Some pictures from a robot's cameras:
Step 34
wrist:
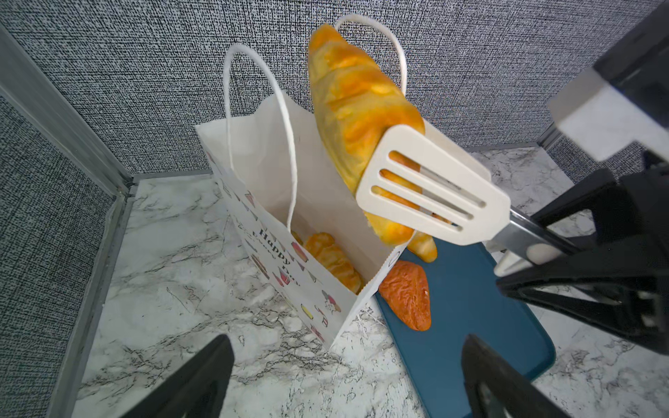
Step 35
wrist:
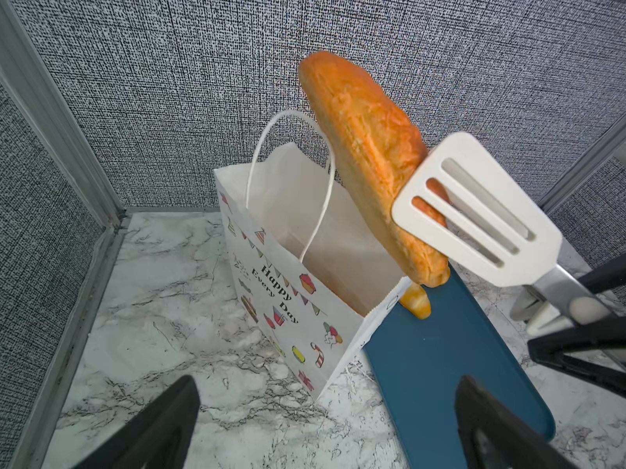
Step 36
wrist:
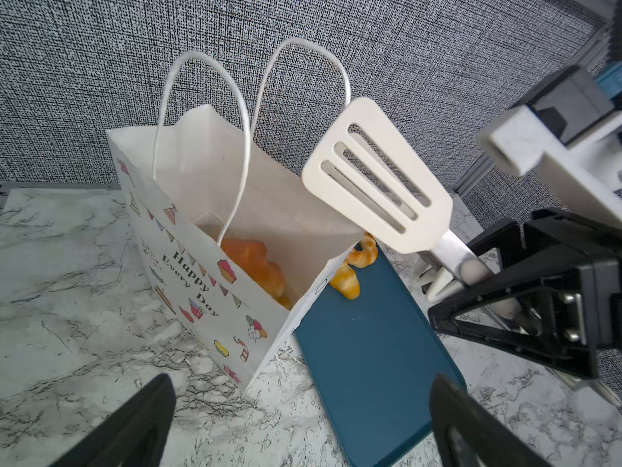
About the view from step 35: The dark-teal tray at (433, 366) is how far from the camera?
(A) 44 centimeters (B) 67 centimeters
A
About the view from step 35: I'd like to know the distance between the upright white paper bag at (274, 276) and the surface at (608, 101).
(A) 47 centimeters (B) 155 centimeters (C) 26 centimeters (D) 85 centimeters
D
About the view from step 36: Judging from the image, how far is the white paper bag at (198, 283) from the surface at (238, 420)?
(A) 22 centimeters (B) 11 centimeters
A
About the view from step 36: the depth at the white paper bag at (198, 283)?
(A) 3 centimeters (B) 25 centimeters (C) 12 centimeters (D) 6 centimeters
B
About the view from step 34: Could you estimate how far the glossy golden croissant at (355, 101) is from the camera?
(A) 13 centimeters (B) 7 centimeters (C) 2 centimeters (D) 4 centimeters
A
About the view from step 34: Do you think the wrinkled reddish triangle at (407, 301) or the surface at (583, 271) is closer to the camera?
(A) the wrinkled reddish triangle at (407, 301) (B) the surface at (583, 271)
B
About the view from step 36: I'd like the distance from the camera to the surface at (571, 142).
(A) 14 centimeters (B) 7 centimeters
A
